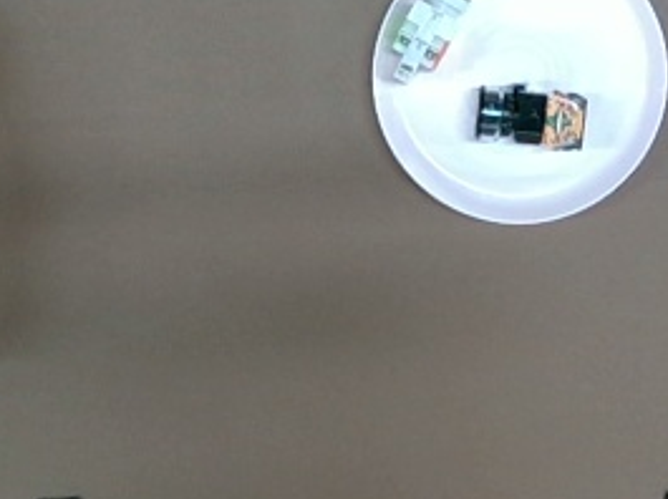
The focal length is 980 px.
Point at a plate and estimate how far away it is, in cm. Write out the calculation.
Location: (560, 21)
Edge pixels: (371, 76), (666, 76)
Size in the image = 666 - 371 = 295 px
Physical size ≈ 18.5 cm
Depth = focal length * physical size / size in the image = 980 * 18.5 / 295 = 61.5 cm
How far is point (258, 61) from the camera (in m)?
0.631
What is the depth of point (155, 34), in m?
0.631
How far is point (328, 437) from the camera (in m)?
0.659
